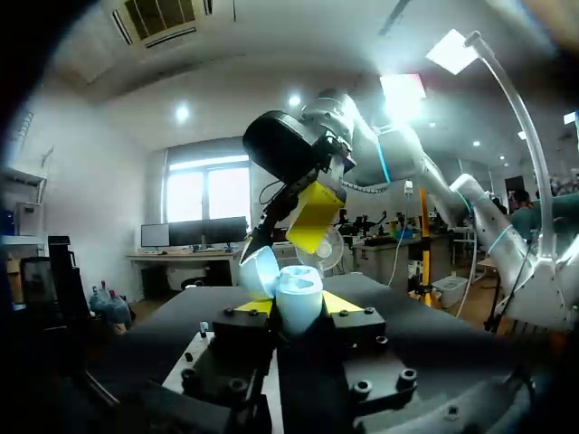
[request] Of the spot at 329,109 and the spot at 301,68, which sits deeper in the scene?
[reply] That's the spot at 301,68.
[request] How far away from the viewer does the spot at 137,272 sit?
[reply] Its depth is about 6.4 ft.
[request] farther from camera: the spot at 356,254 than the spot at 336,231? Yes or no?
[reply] yes
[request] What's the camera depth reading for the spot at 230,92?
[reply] It's 5.8 ft away.
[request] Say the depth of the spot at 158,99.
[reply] 4.9 ft, roughly.
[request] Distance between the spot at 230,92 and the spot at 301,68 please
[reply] Straight line: 2.9 ft.
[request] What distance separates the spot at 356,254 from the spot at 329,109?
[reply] The distance is about 5.7 ft.
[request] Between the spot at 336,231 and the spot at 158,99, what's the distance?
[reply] roughly 8.2 ft
